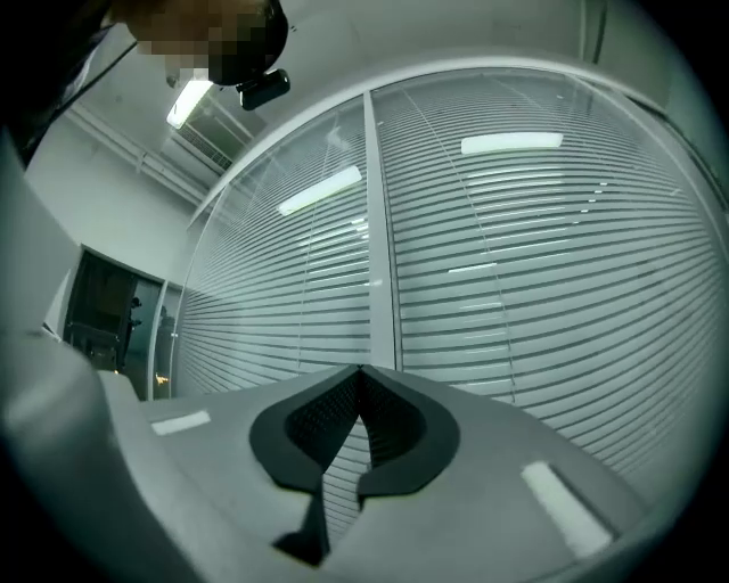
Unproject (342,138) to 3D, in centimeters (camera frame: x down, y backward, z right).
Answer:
(-53.1, -49.5, -8.2)

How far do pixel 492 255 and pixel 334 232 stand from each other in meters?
0.297

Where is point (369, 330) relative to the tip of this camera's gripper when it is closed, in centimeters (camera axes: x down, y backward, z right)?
(1.5, -15.7, 1.3)

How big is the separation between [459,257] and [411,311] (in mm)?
107

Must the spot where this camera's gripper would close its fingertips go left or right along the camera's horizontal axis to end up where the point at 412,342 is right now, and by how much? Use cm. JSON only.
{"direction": "right", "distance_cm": 7.3}

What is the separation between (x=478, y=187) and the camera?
24.7 centimetres

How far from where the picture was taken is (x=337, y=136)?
0.516m

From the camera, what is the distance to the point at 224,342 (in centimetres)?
41.7

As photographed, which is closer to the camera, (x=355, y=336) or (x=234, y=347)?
(x=355, y=336)

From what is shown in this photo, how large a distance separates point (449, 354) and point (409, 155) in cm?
41.7

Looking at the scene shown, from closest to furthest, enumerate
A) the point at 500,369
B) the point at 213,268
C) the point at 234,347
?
1. the point at 500,369
2. the point at 234,347
3. the point at 213,268

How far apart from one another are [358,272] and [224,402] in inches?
10.56

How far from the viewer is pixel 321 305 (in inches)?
12.38

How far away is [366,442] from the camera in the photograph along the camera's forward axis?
20.7cm

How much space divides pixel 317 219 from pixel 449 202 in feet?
0.967

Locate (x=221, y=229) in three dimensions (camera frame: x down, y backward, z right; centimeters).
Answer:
(-30.1, -70.9, -74.3)

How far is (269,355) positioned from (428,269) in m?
0.361

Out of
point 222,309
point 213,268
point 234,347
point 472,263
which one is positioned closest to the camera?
point 472,263

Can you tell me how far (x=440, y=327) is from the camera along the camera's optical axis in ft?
0.717

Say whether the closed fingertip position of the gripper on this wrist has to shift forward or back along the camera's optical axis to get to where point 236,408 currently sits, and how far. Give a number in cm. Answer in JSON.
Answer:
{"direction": "back", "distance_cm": 6.0}

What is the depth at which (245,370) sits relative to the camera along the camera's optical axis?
34.9 centimetres

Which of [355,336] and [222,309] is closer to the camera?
[355,336]

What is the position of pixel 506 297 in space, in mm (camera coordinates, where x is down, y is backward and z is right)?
(14, -191, 188)

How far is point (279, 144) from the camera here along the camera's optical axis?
2.515ft

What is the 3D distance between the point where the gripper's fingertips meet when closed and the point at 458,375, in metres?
0.164

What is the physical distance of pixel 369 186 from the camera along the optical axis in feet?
1.039

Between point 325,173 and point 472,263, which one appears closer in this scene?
point 472,263
